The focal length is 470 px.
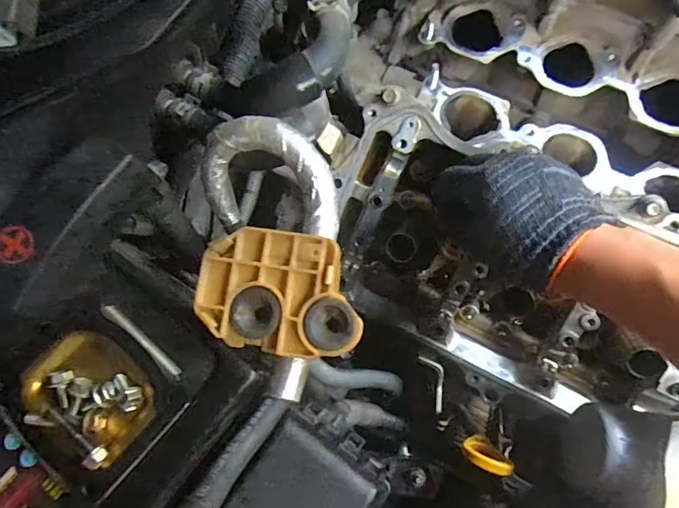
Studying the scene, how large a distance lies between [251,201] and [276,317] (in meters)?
0.246

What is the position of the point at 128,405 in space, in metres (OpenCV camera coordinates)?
(-0.103, 0.074, 0.229)

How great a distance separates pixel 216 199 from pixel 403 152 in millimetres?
202

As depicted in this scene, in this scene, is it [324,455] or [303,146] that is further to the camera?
[303,146]

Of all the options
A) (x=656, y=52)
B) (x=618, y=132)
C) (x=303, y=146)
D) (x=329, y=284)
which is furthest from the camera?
(x=618, y=132)

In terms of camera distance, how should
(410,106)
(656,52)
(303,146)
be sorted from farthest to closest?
(656,52)
(410,106)
(303,146)

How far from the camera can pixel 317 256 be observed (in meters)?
0.241

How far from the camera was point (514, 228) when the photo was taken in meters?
0.330

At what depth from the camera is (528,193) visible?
0.330 meters

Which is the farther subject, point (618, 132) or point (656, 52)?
point (618, 132)

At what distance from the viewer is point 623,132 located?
534mm

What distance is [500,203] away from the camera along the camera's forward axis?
13.12 inches

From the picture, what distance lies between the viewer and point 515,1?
1.673 ft

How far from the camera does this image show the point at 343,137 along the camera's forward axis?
1.462 ft

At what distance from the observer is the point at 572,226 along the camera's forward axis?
1.039ft

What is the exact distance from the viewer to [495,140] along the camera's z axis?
48.5cm

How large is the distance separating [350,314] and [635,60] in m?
0.463

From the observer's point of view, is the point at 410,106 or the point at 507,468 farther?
the point at 410,106

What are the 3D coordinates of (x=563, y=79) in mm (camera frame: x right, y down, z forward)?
(238, -185, 499)

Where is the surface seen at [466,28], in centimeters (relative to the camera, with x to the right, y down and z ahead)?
(14.4, -25.6, 53.5)

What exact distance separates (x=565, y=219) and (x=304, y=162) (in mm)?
182

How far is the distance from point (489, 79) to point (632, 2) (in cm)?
15.4

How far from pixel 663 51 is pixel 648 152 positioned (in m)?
0.104
